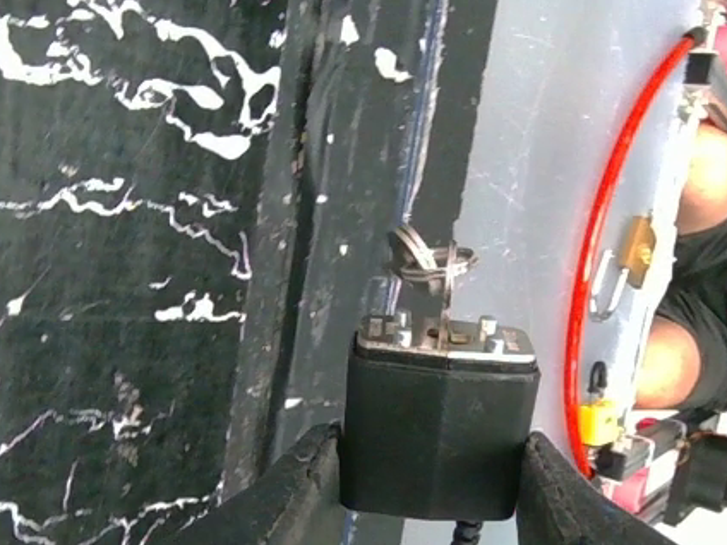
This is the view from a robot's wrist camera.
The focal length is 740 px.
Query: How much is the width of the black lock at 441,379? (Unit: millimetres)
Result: 32 millimetres
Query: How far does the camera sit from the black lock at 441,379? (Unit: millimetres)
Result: 125 millimetres
